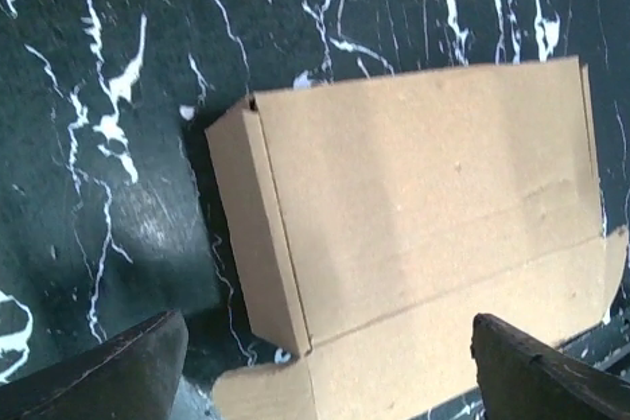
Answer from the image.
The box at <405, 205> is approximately 139 mm in width.
